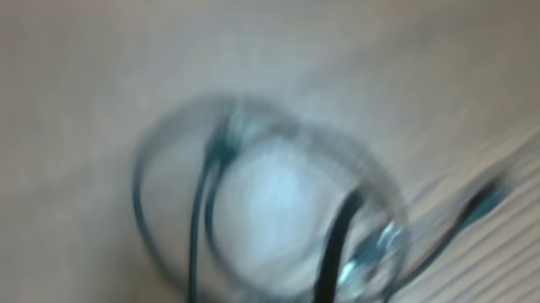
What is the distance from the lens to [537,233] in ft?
0.968

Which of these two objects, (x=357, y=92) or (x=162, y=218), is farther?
(x=357, y=92)

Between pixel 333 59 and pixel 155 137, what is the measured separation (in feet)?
0.386

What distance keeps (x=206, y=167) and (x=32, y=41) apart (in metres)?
0.122

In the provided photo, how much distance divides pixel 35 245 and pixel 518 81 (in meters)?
0.311

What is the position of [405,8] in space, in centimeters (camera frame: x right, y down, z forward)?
(8.9, -9.3, 31.6)

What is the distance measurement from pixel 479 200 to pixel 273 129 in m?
0.137

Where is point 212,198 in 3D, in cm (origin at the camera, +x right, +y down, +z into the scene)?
(-3.3, 2.8, 28.6)

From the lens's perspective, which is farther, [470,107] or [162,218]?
[470,107]

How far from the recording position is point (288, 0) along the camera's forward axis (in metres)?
0.311

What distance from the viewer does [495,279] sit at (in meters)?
0.288

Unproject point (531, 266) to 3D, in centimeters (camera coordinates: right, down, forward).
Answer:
(16.7, 7.3, 29.1)

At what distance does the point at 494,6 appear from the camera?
32.1cm

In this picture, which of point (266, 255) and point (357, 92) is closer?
point (266, 255)

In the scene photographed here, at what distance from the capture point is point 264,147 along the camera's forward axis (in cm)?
29.3

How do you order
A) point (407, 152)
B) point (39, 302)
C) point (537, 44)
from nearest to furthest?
point (39, 302), point (407, 152), point (537, 44)

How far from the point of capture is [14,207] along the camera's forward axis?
278 mm

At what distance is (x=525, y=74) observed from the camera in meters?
0.314

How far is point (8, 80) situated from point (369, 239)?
226mm

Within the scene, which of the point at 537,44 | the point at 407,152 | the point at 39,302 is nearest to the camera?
the point at 39,302

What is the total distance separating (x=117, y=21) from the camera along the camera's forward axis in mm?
301

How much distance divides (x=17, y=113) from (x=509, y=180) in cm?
29.7

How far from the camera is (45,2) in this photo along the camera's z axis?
0.300m
